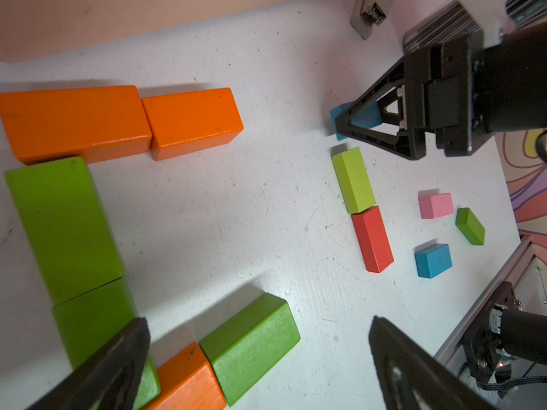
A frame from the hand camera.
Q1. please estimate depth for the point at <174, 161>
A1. about 15.3 centimetres

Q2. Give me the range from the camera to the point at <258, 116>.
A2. about 19.5 centimetres

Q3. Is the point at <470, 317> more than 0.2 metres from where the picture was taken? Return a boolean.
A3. true

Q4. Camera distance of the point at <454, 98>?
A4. about 15.0 centimetres

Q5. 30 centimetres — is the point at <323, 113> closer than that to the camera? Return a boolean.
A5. true

